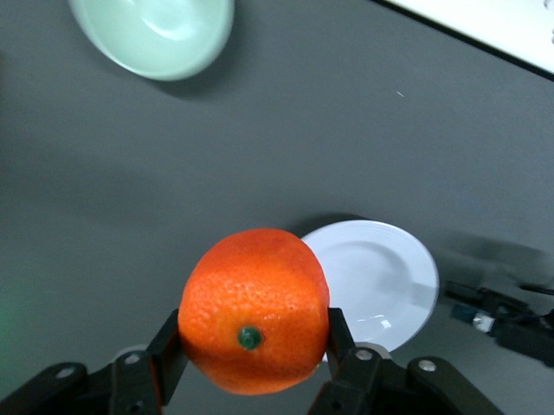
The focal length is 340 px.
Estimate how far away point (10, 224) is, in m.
0.418
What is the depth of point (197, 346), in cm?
12.8
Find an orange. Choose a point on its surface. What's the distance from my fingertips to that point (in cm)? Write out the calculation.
Where the fingertips would meet: pixel (258, 337), depth ~ 16.4 cm
Orange: pixel (254, 322), depth ~ 12.4 cm
Forward = object depth - fingertip depth = 12.4 - 16.4 = -4.0 cm
Right of the fingertips ~ 0.1 cm
Down from the fingertips ~ -2.1 cm
Distance = sqrt(forward**2 + right**2 + down**2) = sqrt((-4.0)**2 + 0.1**2 + (-2.1)**2) = 4.5 cm
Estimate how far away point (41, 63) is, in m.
0.357
